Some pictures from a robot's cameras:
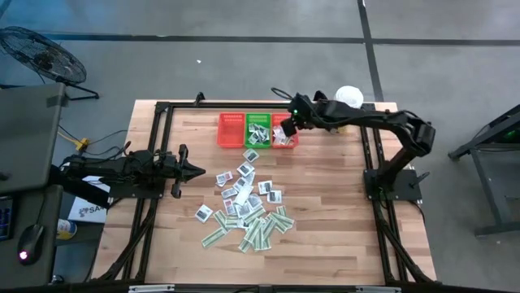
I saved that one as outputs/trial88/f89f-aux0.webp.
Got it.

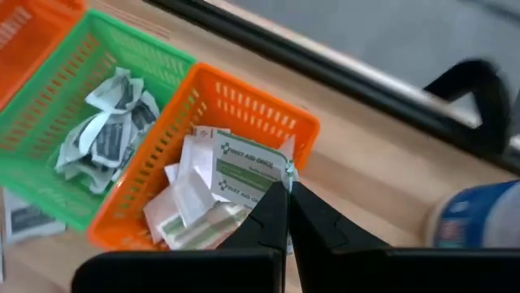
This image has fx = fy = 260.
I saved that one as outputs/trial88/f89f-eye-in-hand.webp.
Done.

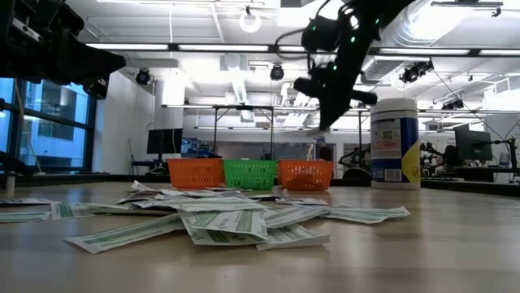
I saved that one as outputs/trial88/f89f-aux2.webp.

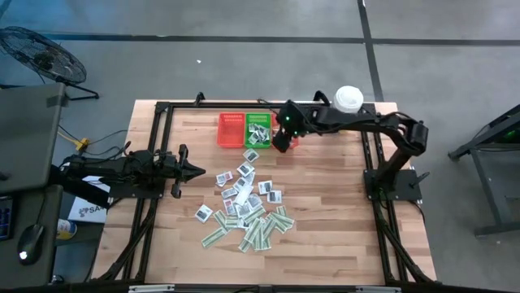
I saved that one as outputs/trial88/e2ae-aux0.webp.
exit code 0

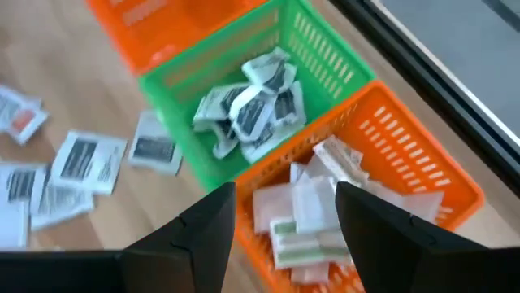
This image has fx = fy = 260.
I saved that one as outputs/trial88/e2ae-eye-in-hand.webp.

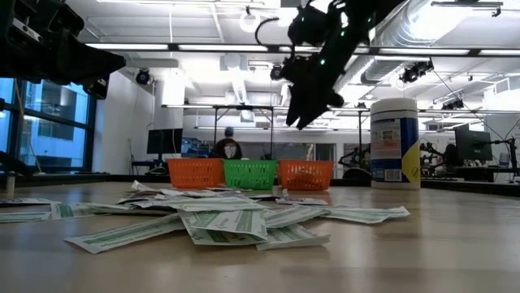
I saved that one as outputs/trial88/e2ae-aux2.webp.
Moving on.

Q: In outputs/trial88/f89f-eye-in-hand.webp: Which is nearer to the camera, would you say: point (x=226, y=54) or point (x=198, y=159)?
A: Point (x=198, y=159).
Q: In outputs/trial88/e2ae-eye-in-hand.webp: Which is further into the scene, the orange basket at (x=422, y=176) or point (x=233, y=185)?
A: The orange basket at (x=422, y=176).
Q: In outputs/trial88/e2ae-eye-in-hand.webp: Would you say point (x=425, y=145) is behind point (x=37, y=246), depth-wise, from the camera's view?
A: Nope.
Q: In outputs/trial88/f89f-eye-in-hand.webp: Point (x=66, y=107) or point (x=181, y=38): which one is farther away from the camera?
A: Point (x=181, y=38).
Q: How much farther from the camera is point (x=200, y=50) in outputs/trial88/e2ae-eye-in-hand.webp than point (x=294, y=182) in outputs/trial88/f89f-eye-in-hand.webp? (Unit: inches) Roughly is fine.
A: 4 inches.
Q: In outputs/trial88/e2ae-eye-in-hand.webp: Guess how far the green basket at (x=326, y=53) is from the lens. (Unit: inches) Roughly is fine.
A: 9 inches.
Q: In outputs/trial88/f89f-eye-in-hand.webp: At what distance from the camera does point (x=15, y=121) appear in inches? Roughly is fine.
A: 8 inches.
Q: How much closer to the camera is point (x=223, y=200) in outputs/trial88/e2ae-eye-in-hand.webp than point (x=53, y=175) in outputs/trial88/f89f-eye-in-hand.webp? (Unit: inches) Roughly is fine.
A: 6 inches.
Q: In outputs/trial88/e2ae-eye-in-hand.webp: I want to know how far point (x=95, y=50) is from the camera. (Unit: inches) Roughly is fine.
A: 11 inches.
